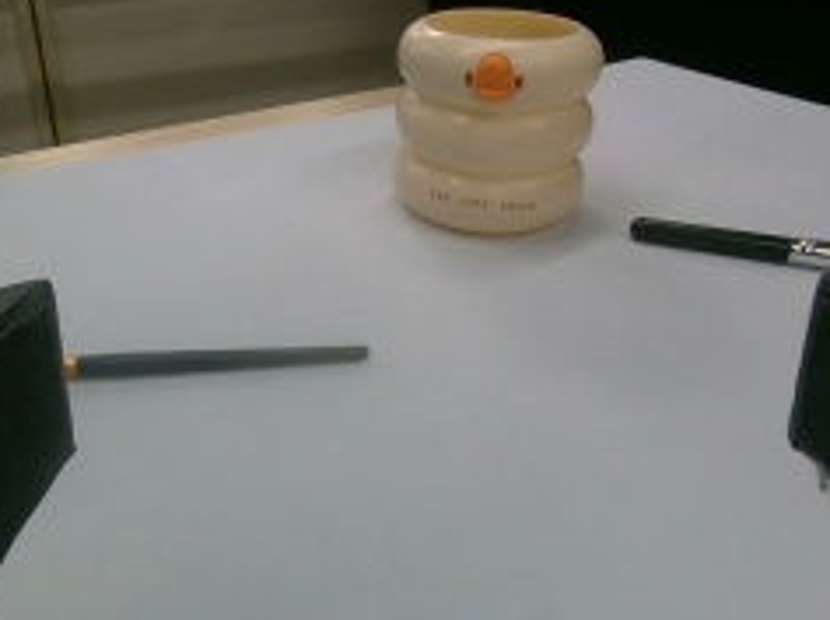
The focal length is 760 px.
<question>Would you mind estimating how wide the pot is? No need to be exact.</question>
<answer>Just about 99 mm.</answer>
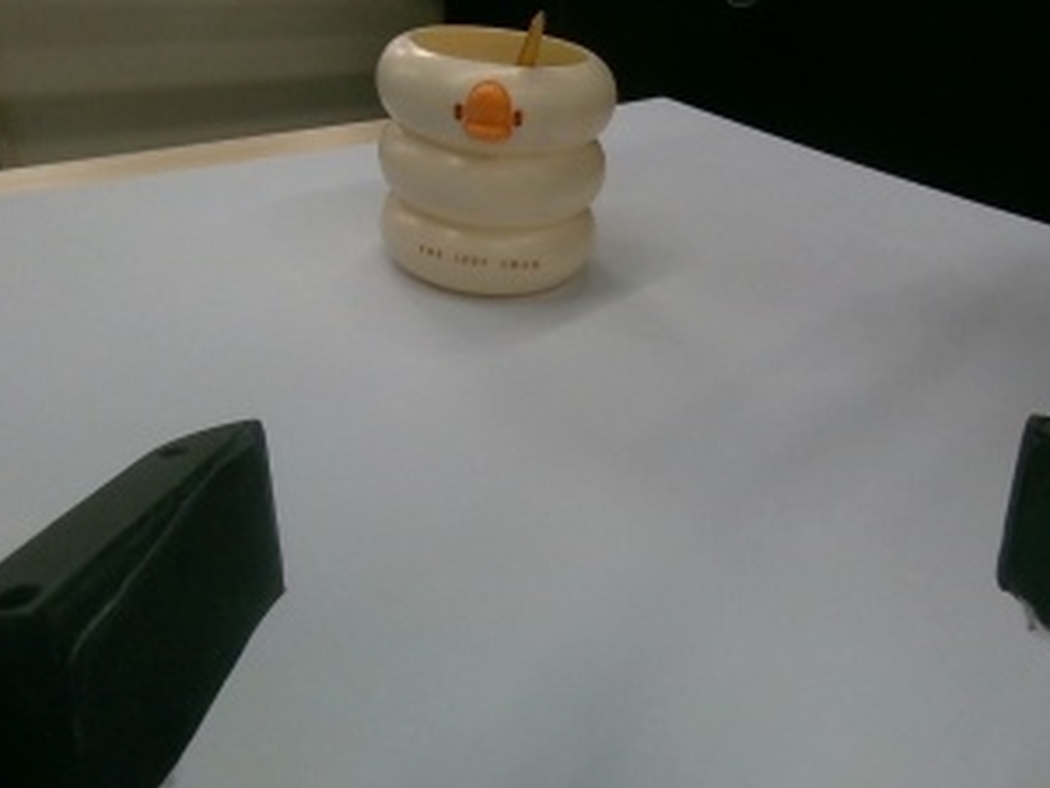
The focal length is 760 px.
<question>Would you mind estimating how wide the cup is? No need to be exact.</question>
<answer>Just about 98 mm.</answer>
